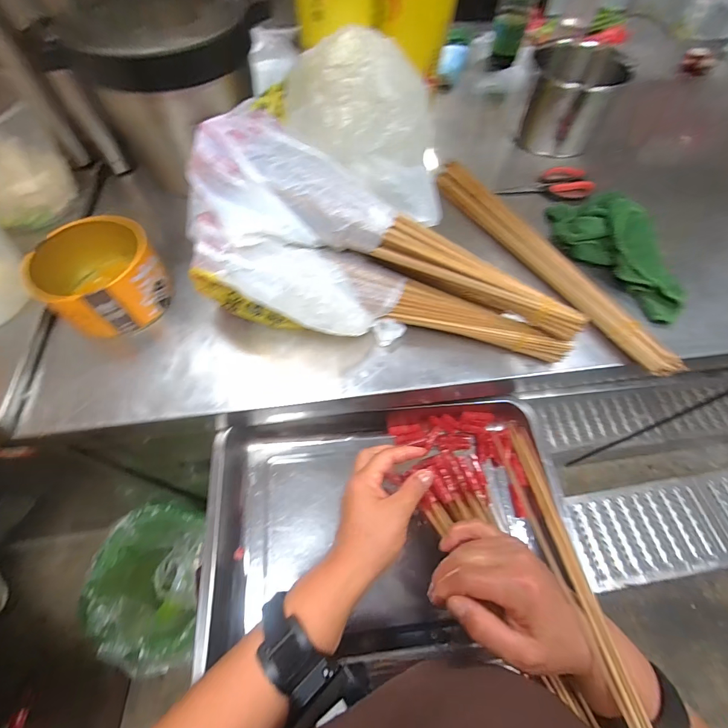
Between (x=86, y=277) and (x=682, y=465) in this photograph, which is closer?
(x=86, y=277)

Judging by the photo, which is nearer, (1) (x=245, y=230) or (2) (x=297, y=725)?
(2) (x=297, y=725)

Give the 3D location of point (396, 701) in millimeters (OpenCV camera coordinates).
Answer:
(21, 219, 230)

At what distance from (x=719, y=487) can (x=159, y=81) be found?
1787mm

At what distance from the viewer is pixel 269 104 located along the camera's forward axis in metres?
0.422

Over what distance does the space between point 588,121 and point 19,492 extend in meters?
1.574

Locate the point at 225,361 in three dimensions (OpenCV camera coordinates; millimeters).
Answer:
(-155, -3, 397)

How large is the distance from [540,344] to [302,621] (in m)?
0.339

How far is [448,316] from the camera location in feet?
1.296

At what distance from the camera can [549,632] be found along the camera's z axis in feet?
0.816

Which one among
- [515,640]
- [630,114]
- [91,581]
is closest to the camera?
[515,640]

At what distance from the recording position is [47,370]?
1.291 feet

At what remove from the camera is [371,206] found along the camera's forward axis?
0.352 metres

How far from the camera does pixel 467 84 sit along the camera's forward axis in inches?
35.26

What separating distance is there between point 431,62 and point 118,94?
15.63 inches

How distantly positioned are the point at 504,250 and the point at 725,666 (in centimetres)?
134.4

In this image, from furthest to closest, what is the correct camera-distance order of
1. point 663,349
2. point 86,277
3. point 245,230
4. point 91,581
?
point 91,581 > point 86,277 > point 663,349 > point 245,230

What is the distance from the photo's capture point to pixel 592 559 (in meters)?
1.049

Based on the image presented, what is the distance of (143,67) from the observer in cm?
41.4

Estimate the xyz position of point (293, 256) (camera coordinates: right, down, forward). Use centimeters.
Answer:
(-6.5, -9.8, 32.4)

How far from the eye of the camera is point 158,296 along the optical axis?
1.356 ft

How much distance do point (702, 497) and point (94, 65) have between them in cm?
180.6

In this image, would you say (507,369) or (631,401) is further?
(631,401)
